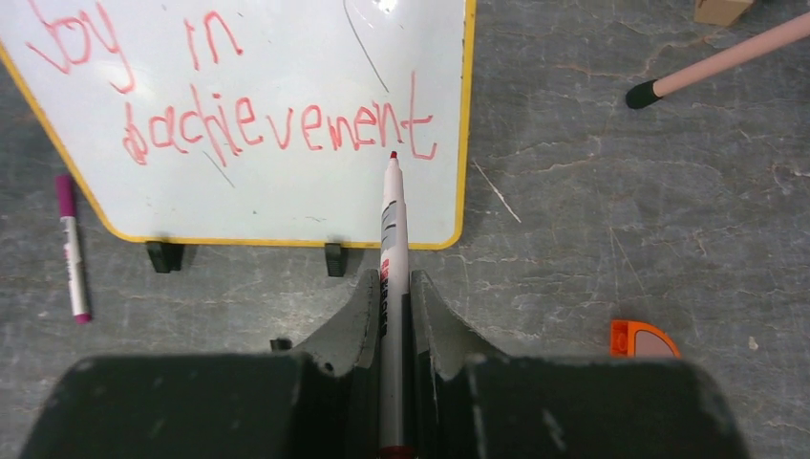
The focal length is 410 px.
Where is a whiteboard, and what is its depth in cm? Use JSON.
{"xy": [228, 109], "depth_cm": 27.2}
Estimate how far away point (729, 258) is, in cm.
33.1
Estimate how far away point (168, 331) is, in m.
0.358
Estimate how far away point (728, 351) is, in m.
0.319
